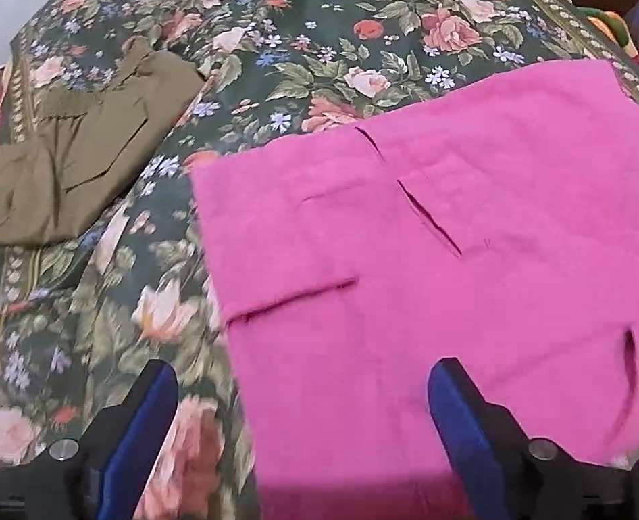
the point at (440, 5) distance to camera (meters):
0.33
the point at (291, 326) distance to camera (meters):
0.15
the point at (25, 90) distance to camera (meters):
0.43
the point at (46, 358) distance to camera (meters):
0.25
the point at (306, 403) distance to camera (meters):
0.13
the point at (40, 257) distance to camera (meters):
0.32
